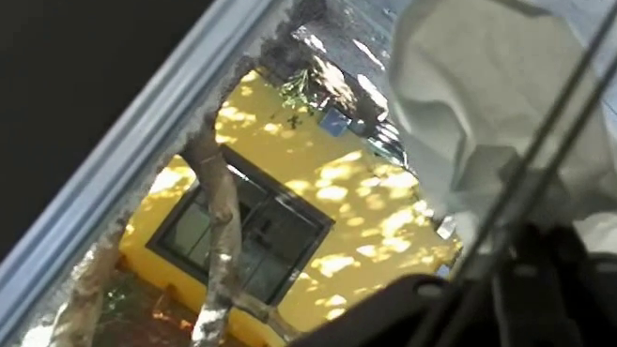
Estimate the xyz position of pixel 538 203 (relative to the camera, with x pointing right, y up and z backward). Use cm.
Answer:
(4.9, -0.7, -14.2)

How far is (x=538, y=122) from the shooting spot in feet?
0.461

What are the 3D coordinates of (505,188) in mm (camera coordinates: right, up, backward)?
(42, -3, -142)

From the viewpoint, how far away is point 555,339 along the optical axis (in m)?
0.096

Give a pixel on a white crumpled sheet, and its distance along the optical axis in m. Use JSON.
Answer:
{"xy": [493, 54], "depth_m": 0.143}

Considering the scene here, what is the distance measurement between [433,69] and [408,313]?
0.056 meters

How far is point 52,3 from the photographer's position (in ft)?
0.488

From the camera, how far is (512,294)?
11.5cm

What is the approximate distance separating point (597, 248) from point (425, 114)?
4.9 centimetres

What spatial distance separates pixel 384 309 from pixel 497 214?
0.131ft

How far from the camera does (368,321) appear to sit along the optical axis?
0.112 m

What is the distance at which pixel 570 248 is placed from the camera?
0.133m

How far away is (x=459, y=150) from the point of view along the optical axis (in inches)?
5.64

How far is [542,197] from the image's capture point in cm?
14.1
